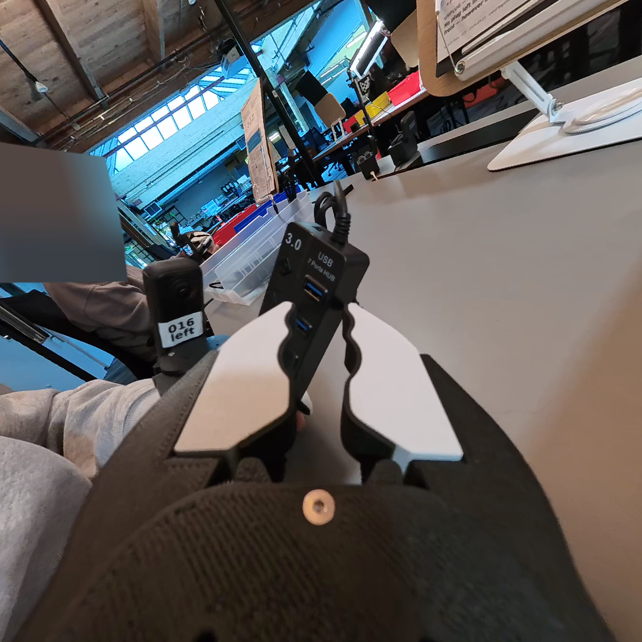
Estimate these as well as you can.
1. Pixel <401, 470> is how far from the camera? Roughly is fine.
Pixel <401, 470> sits about 6 cm away.
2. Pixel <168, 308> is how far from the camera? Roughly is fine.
Pixel <168, 308> sits about 23 cm away.
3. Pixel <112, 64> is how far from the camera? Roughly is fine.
Pixel <112, 64> sits about 434 cm away.
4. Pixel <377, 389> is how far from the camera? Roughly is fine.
Pixel <377, 389> sits about 8 cm away.
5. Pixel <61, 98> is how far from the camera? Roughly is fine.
Pixel <61, 98> sits about 420 cm away.
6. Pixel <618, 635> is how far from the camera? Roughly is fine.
Pixel <618, 635> sits about 10 cm away.
